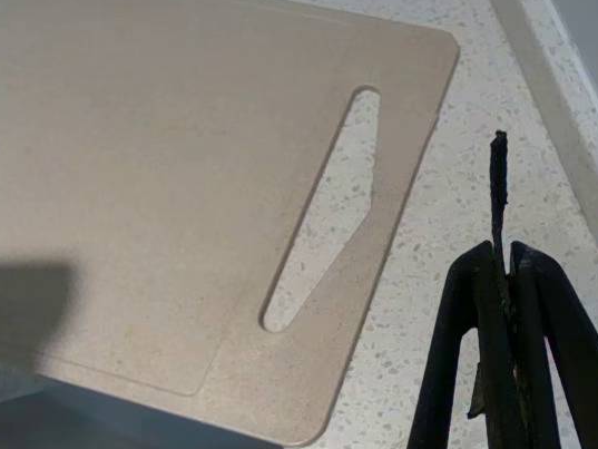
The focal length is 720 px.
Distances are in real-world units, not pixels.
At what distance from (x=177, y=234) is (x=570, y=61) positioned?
206mm

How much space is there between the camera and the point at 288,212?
0.369 m

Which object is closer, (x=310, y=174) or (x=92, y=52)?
(x=310, y=174)

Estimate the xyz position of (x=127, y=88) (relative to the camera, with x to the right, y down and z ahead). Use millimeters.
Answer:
(-92, -74, 434)

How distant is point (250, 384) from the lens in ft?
1.074

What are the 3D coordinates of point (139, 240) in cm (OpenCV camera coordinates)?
(-7.6, 0.9, 38.0)

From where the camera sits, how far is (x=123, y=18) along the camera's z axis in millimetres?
464

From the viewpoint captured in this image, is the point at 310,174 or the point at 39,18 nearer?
the point at 310,174

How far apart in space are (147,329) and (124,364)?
0.019 metres

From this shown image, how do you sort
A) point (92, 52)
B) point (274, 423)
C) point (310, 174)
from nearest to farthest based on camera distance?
point (274, 423) < point (310, 174) < point (92, 52)

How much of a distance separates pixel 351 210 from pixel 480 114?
0.285 feet

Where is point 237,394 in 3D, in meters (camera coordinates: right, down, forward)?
(-0.026, 0.076, 0.326)

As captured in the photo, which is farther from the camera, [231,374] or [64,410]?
[64,410]

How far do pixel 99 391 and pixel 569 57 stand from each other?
0.263 m

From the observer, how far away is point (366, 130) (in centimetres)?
38.6

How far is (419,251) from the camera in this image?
0.342 meters

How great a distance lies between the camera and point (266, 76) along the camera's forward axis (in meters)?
0.419

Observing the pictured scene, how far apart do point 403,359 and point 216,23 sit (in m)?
0.236

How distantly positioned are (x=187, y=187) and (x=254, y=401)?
123mm

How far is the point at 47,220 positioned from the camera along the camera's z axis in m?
0.399

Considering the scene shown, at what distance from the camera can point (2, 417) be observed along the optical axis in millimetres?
447

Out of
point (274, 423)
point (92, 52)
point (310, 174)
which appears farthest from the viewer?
point (92, 52)

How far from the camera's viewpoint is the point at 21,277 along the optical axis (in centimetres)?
38.3
